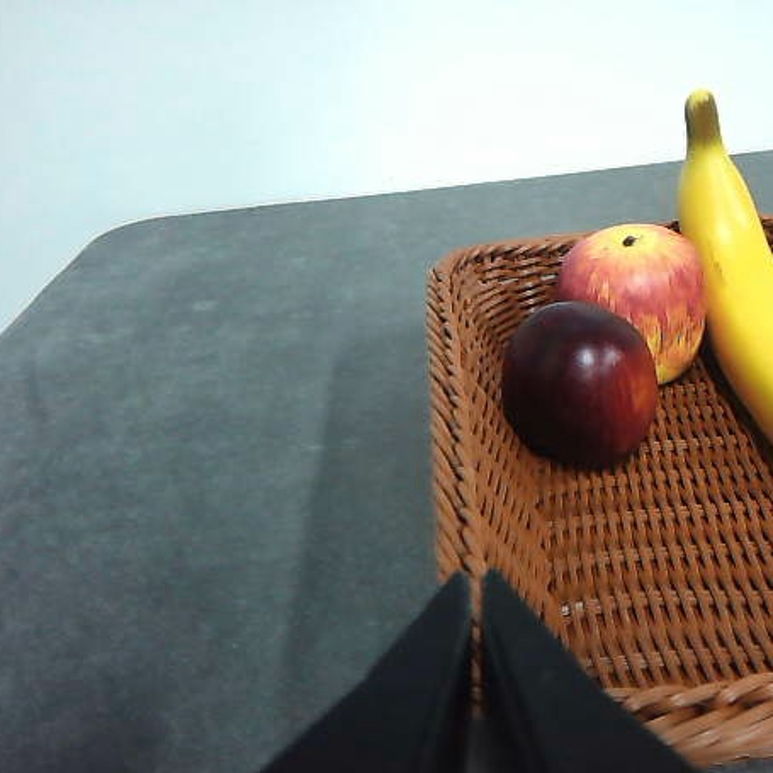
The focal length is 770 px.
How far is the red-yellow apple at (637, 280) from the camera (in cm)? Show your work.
Actual size ≈ 7.1 cm
Edge pixels: (586, 236), (703, 337)
Apparent size = √((703 − 586)² + (337 − 236)²) = 155 px
Distance = focal length × actual size ÷ apparent size = 770 × 7.1 ÷ 155 = 35.3 cm
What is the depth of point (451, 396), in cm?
28.1
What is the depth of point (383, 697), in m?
0.084
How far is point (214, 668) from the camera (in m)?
0.264
